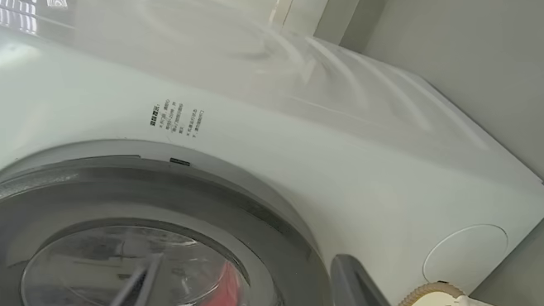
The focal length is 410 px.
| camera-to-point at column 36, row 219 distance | 38.9cm. |
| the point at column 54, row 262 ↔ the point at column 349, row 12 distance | 101.8cm. |
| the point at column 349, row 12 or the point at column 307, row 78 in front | The point at column 307, row 78. |
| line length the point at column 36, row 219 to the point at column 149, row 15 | 28.5cm. |
